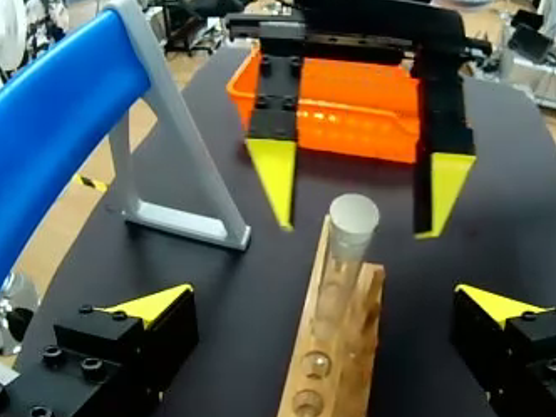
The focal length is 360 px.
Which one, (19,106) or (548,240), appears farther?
(548,240)

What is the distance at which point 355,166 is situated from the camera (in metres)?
0.472

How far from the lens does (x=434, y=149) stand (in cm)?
16.1

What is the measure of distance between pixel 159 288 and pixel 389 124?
1.093 ft

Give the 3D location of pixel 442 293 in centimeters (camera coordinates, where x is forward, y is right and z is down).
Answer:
(34.6, 17.3, 9.7)

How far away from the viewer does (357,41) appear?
0.158 metres

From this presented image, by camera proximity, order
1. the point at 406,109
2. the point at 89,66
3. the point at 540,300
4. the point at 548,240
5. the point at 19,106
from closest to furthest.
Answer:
the point at 19,106 < the point at 89,66 < the point at 540,300 < the point at 548,240 < the point at 406,109

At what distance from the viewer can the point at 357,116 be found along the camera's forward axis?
419 millimetres

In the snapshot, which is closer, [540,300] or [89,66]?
[89,66]

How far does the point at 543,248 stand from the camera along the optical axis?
362 millimetres

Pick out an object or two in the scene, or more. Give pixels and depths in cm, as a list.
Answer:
- tube (350, 247): 15.7 cm
- blue panel (22, 178): 15.7 cm

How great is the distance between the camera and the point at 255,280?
37.3 centimetres

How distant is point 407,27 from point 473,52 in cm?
4.0

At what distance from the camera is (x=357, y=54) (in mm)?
171

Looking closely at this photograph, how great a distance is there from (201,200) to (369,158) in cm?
23.5

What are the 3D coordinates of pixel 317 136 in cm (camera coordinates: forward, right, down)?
(47.1, 5.3, -9.7)

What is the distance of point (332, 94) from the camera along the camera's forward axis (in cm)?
55.5

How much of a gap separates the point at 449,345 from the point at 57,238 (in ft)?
5.140
